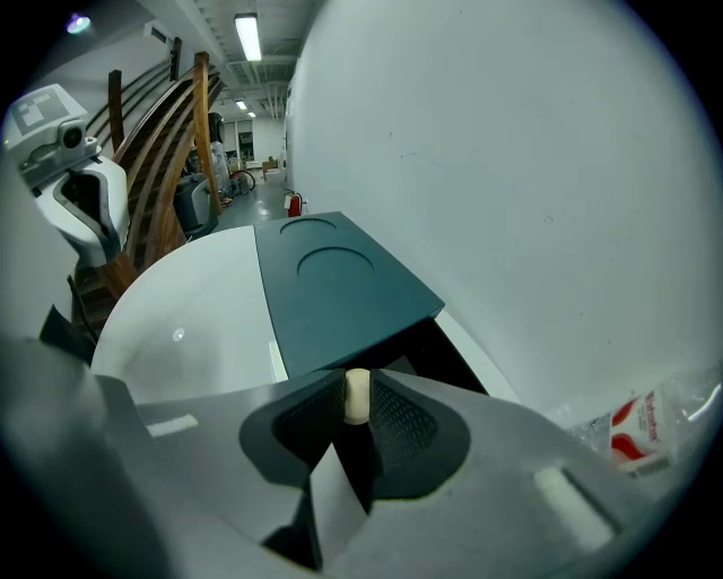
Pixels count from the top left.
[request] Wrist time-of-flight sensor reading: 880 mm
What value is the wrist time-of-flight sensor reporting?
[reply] The wrist time-of-flight sensor reads 880 mm.
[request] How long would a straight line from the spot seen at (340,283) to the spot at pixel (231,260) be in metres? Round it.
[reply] 0.25 m.
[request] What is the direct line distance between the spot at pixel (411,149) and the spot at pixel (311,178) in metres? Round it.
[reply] 1.02 m.
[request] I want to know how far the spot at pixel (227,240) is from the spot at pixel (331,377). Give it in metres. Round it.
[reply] 0.38 m.
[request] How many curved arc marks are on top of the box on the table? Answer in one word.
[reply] Two
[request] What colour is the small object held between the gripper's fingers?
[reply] Pale cream
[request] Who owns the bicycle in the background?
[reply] Can't tell from the photo
